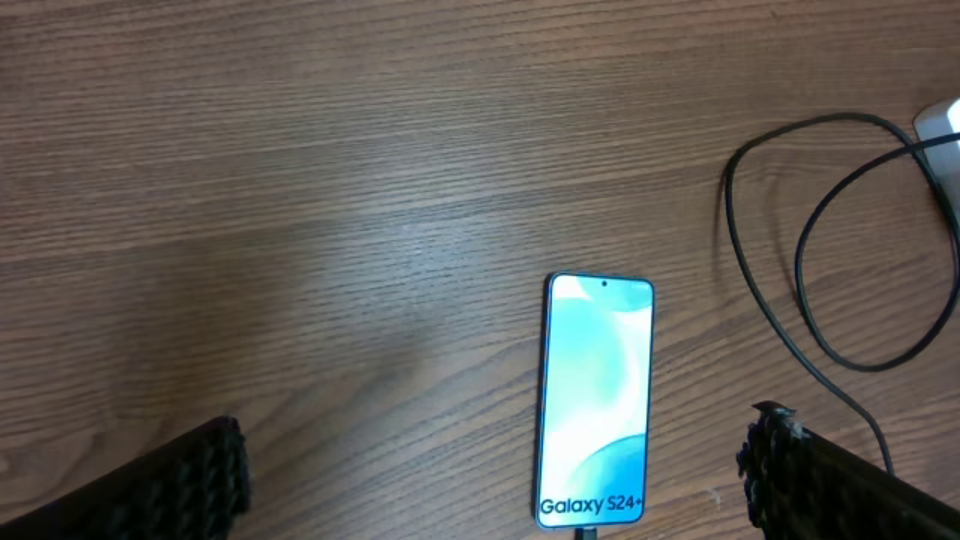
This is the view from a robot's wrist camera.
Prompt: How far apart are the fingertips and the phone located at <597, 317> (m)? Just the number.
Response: 0.226

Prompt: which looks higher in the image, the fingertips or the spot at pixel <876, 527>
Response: the fingertips

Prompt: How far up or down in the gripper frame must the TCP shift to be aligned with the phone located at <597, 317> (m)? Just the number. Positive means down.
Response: 0.090

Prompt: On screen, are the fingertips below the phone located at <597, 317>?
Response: yes

